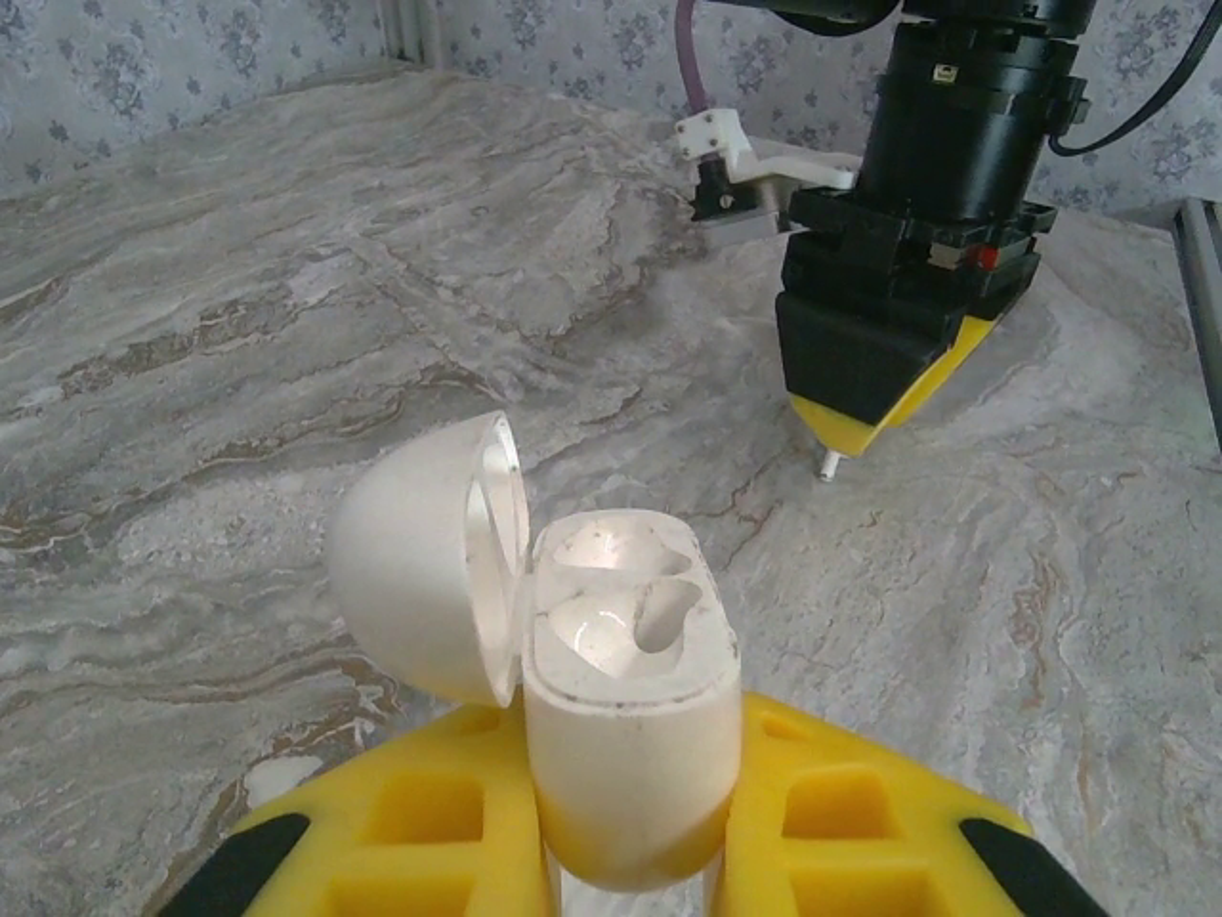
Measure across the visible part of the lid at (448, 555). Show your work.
True size ≈ 2.0 cm
Edges: (326, 547), (524, 560)
Size in pixels = √((524 − 326)² + (560 − 547)²) = 198 px
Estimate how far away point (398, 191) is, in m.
0.508
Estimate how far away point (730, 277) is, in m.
0.451
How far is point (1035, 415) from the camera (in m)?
0.371
